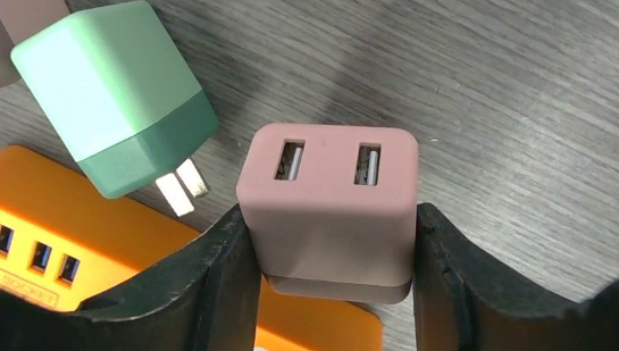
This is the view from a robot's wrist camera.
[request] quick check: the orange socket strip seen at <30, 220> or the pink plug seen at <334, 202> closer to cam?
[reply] the pink plug
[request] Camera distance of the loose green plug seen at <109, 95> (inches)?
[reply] about 4.8 in
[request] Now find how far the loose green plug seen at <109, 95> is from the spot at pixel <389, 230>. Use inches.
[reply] about 3.0 in
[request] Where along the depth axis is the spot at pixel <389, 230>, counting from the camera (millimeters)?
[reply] about 106 mm
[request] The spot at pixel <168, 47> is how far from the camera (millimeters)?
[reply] about 143 mm
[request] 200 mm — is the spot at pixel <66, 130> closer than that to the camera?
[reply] yes
